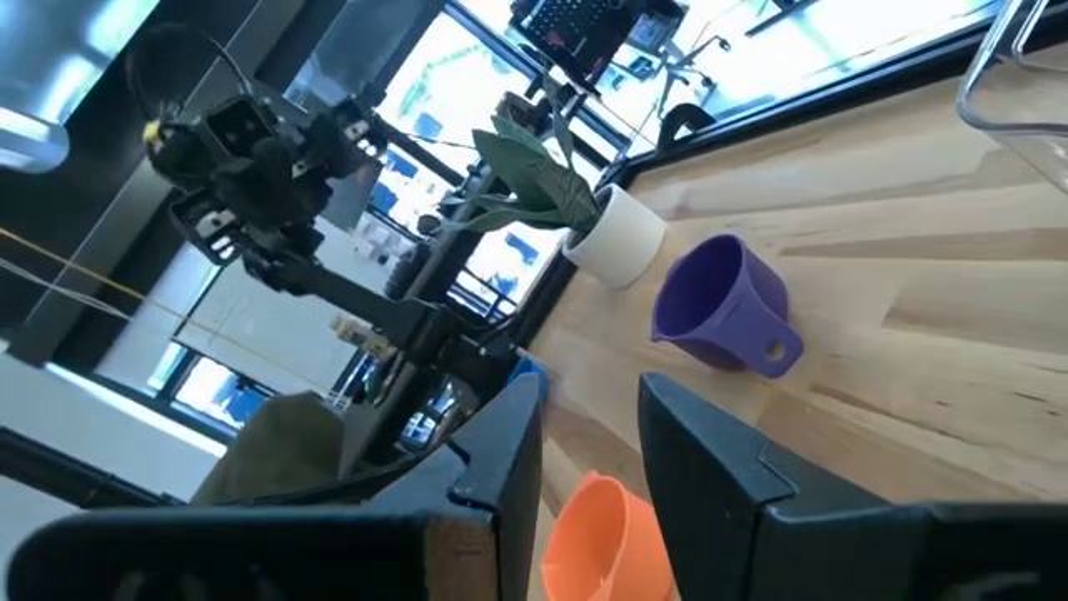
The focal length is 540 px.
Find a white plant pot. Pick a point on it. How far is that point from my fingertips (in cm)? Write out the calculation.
Where the fingertips would meet: at (596, 394), depth: about 10.9 cm
White plant pot: at (613, 252), depth: about 57.8 cm
Forward = object depth - fingertip depth = 57.8 - 10.9 = 46.9 cm
Right of the fingertips: about 6.3 cm
Down from the fingertips: about -7.1 cm
Total distance = sqrt(forward^2 + right^2 + down^2) = sqrt(46.9^2 + 6.3^2 + (-7.1)^2) = 47.9 cm
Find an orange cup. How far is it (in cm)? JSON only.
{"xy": [584, 558], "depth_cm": 34.7}
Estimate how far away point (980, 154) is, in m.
0.297
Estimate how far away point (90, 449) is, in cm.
290.5
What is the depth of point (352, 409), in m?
1.434
